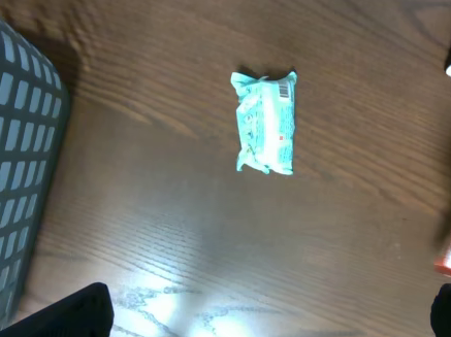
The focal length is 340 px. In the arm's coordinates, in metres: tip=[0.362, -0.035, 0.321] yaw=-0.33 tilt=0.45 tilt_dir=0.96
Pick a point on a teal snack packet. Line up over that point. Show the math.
Teal snack packet: pixel (266, 97)
Going straight down, the gripper lands at: (233, 202)
Offset right in the image ≈ 0.036 m
Offset up in the image ≈ 0.123 m
Image right, in the arm's axes = (cos(yaw), sin(yaw)) = (cos(-0.33), sin(-0.33)) = (0.946, -0.324)
Image up, in the arm's axes = (-sin(yaw), cos(yaw)) = (0.324, 0.946)
Move = offset right × image right + offset up × image up = 0.036 × (0.946, -0.324) + 0.123 × (0.324, 0.946) = (0.074, 0.105) m
New position = tip + move = (0.362, -0.035) + (0.074, 0.105) = (0.436, 0.070) m
Distance to move = √(0.074² + 0.105²) = 0.128 m
Lined up to begin with (within 0.02 m)? 0.128 ≥ 0.02, so no
